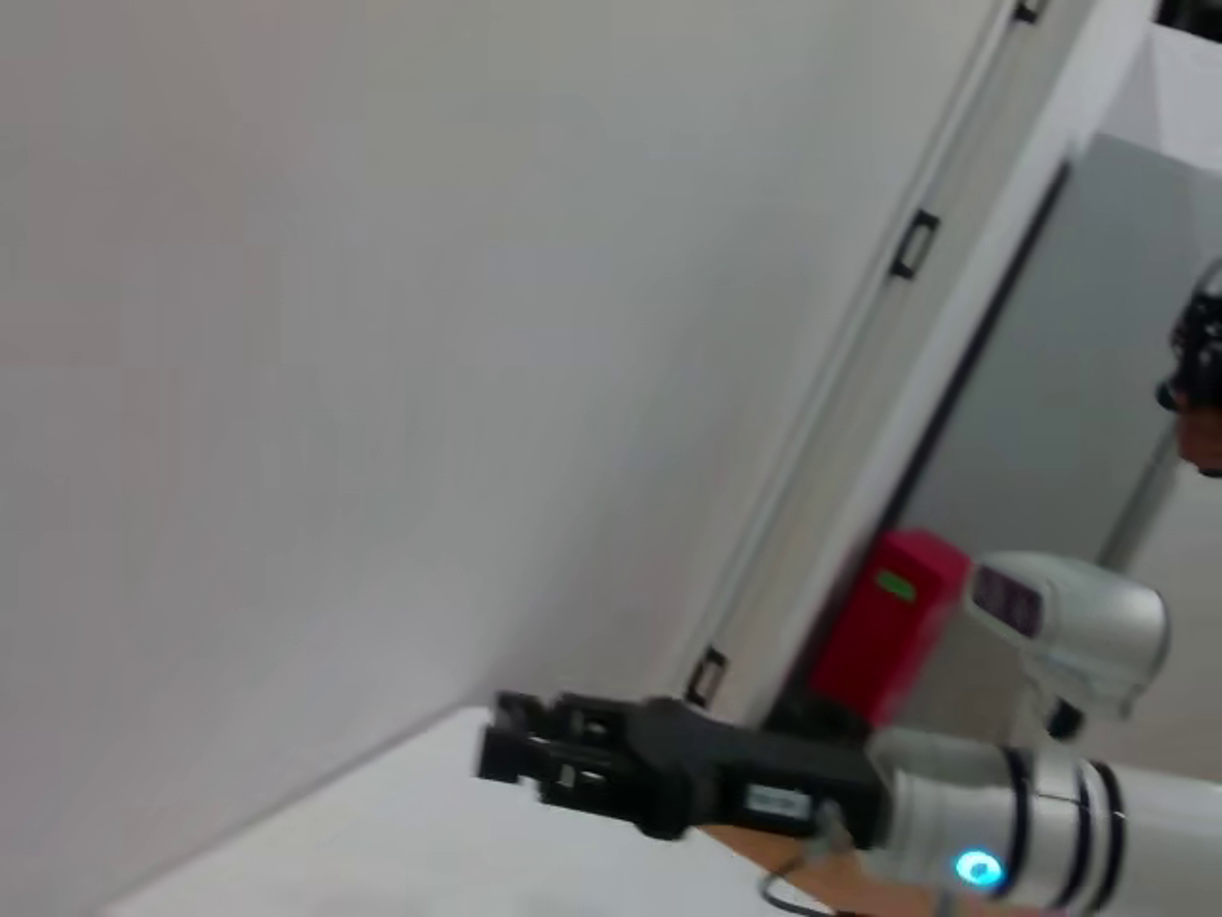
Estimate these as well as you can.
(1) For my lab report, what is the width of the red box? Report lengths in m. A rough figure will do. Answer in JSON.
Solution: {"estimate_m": 0.2}
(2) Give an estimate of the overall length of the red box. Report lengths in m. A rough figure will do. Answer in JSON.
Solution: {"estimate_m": 0.4}
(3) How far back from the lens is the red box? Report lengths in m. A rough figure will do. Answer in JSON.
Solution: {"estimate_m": 2.6}
